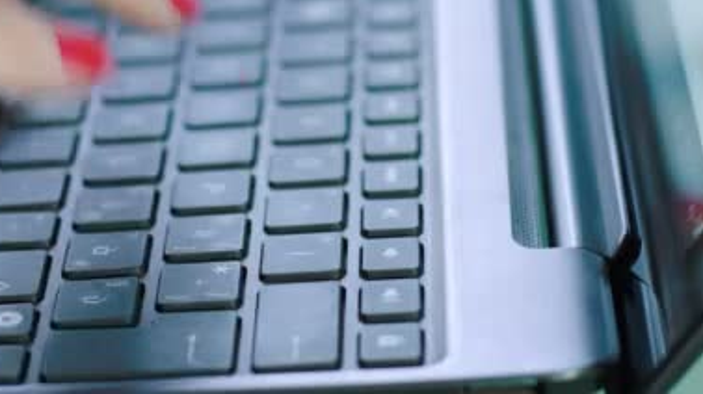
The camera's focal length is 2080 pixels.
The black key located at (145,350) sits 13.5 in from the camera.
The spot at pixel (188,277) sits 14.0 in from the camera.
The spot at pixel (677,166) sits 14.4 in from the camera.
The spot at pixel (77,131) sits 15.7 in from the camera.
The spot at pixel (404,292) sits 13.8 in from the camera.
